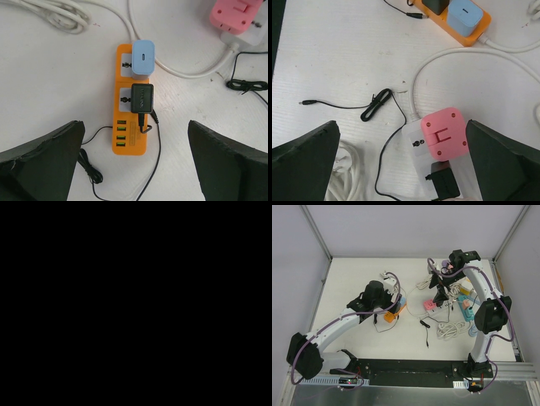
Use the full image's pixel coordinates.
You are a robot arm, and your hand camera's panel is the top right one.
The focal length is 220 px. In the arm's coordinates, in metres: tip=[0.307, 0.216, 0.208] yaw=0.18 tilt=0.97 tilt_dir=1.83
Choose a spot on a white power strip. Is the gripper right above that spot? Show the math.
White power strip: at (416, 146)
Spot straight below the gripper: (418, 122)
Offset right in the picture ~ -0.004 m
Offset up in the picture ~ -0.034 m
Picture right, in the arm's axes = (cos(yaw), sin(yaw)) = (cos(0.18), sin(0.18)) = (0.984, 0.179)
Picture up, in the arm's axes = (-sin(yaw), cos(yaw)) = (-0.179, 0.984)
Move = offset right * picture right + offset up * picture up = -0.004 * (0.984, 0.179) + (-0.034) * (-0.179, 0.984) = (0.002, -0.034) m
Goal = tip + move = (0.307, 0.216) + (0.002, -0.034) = (0.309, 0.182) m
Distance to move = sqrt(0.002**2 + (-0.034)**2) = 0.034 m
Lined up (within 0.02 m)? 0.034 >= 0.02, so no
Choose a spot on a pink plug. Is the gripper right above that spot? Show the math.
Pink plug: at (444, 133)
Spot straight below the gripper: (418, 122)
Offset right in the picture ~ 0.035 m
Offset up in the picture ~ -0.014 m
Picture right, in the arm's axes = (cos(yaw), sin(yaw)) = (cos(0.18), sin(0.18)) = (0.984, 0.179)
Picture up, in the arm's axes = (-sin(yaw), cos(yaw)) = (-0.179, 0.984)
Move = offset right * picture right + offset up * picture up = 0.035 * (0.984, 0.179) + (-0.014) * (-0.179, 0.984) = (0.037, -0.008) m
Goal = tip + move = (0.307, 0.216) + (0.037, -0.008) = (0.344, 0.208) m
Distance to move = sqrt(0.037**2 + (-0.008)**2) = 0.038 m
Lined up (within 0.02 m)? 0.038 >= 0.02, so no
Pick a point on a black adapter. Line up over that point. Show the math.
Black adapter: at (444, 180)
Spot straight below the gripper: (418, 122)
Offset right in the picture ~ 0.033 m
Offset up in the picture ~ -0.066 m
Picture right, in the arm's axes = (cos(yaw), sin(yaw)) = (cos(0.18), sin(0.18)) = (0.984, 0.179)
Picture up, in the arm's axes = (-sin(yaw), cos(yaw)) = (-0.179, 0.984)
Move = offset right * picture right + offset up * picture up = 0.033 * (0.984, 0.179) + (-0.066) * (-0.179, 0.984) = (0.044, -0.059) m
Goal = tip + move = (0.307, 0.216) + (0.044, -0.059) = (0.351, 0.157) m
Distance to move = sqrt(0.044**2 + (-0.059)**2) = 0.074 m
Lined up before moving (within 0.02 m)? 0.074 >= 0.02, so no
